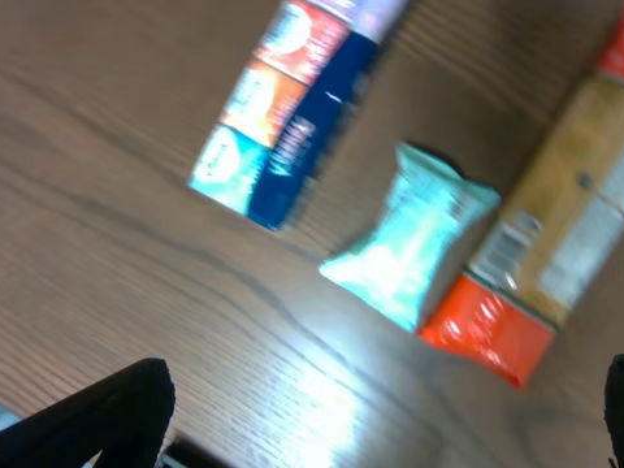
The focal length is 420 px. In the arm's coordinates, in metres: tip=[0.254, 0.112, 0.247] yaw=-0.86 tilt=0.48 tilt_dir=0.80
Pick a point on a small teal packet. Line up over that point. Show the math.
Small teal packet: pixel (386, 267)
Spot straight below the gripper: (383, 285)
Offset right in the picture ≈ 0.003 m
Offset up in the picture ≈ 0.014 m
Picture right, in the arm's axes = (cos(yaw), sin(yaw)) = (cos(-0.86), sin(-0.86)) = (0.652, -0.758)
Picture up, in the arm's axes = (-sin(yaw), cos(yaw)) = (0.758, 0.652)
Move = offset right × picture right + offset up × picture up = 0.003 × (0.652, -0.758) + 0.014 × (0.758, 0.652) = (0.013, 0.007) m
Target = tip + move = (0.254, 0.112) + (0.013, 0.007) = (0.267, 0.119) m
Distance to move = √(0.013² + 0.007²) = 0.015 m
Already lined up (within 0.02 m)? 0.015 < 0.02, so yes
